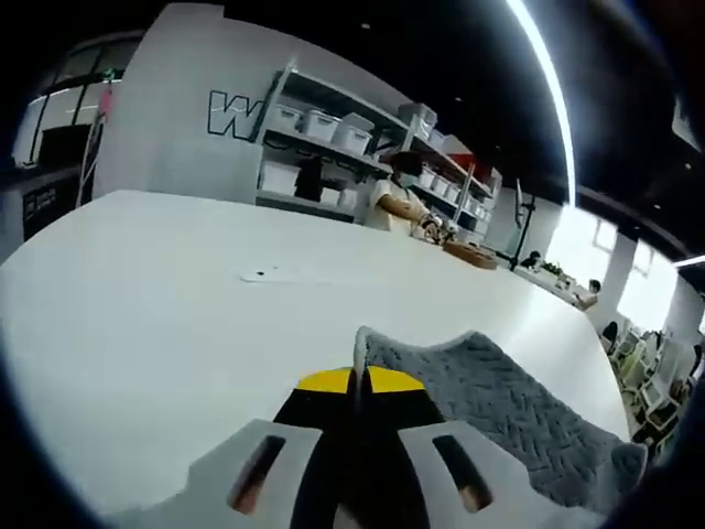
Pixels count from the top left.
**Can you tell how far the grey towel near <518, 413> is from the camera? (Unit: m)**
0.135 meters.

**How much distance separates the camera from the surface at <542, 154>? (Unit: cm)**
255.4 centimeters.

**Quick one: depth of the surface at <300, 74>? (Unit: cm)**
141.8 centimeters.

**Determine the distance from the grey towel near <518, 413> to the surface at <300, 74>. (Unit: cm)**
222.6 centimeters.

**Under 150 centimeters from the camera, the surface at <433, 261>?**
Yes.

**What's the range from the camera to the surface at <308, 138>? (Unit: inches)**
68.5 inches.

